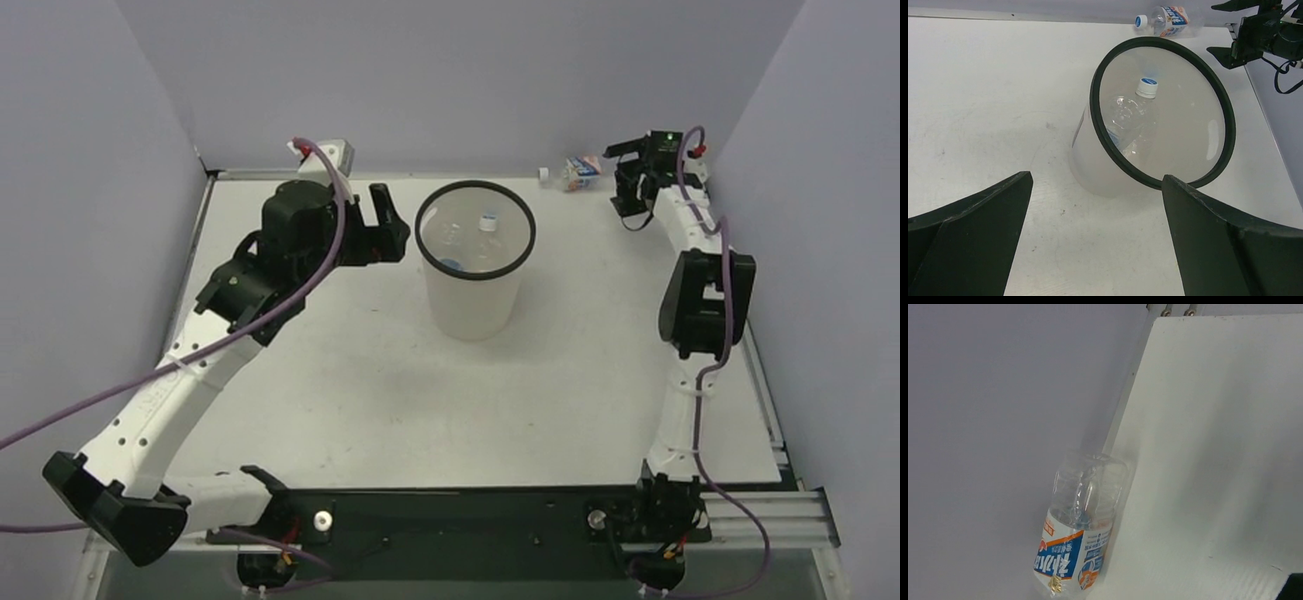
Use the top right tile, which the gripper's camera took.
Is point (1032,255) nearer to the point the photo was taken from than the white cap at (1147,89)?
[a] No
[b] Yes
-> a
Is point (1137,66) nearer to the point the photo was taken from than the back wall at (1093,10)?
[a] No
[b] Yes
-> b
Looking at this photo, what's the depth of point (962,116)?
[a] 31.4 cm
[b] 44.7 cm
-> b
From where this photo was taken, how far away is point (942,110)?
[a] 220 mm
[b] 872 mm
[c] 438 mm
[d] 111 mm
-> c
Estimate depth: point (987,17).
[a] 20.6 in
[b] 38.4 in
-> a
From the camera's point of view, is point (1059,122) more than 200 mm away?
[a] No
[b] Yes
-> b
